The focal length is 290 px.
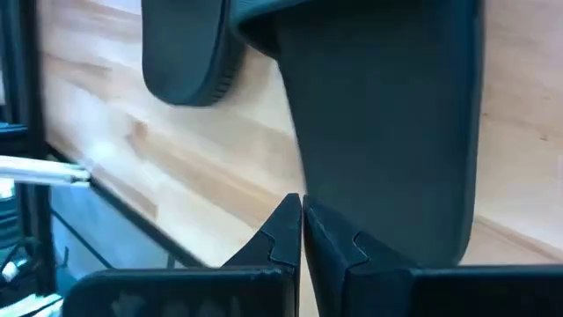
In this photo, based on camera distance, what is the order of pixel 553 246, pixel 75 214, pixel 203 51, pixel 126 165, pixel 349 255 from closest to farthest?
1. pixel 349 255
2. pixel 553 246
3. pixel 203 51
4. pixel 126 165
5. pixel 75 214

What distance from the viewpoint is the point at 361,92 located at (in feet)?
0.474

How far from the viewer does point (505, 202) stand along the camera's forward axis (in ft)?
0.422

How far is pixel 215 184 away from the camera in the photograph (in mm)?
227

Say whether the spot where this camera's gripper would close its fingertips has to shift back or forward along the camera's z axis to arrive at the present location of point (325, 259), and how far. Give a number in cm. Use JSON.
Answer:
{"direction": "back", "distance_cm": 3.4}

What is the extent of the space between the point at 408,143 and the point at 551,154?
0.055 m

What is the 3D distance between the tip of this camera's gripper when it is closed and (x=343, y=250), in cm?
4.4

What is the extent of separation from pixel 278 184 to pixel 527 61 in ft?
0.465

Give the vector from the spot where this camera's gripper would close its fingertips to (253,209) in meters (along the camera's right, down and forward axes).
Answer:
(-0.030, 0.019, 0.102)

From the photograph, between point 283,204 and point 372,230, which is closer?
point 283,204

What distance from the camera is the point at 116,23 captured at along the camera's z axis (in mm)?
257

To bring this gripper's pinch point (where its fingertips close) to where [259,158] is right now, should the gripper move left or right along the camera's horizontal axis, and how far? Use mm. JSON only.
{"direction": "left", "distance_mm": 24}

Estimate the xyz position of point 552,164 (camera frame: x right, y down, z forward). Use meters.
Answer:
(0.113, 0.002, 0.117)

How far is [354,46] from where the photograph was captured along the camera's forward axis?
5.52 inches

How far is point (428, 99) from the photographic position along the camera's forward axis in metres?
0.130

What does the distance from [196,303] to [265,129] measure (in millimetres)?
162

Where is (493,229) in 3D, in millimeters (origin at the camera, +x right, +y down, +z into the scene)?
(101, 34, 133)

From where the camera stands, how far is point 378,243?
0.222 ft

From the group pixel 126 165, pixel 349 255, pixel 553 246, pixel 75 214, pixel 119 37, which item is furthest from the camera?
pixel 75 214

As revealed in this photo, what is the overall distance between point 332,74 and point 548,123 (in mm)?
94

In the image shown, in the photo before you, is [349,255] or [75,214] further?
[75,214]

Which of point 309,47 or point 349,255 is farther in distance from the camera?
point 309,47

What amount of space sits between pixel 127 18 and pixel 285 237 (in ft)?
0.868

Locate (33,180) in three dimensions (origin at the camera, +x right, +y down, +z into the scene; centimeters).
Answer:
(-29.5, 2.6, 33.8)

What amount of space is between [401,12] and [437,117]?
5.0 centimetres

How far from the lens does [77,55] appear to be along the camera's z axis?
305mm

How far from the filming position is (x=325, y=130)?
0.161 metres
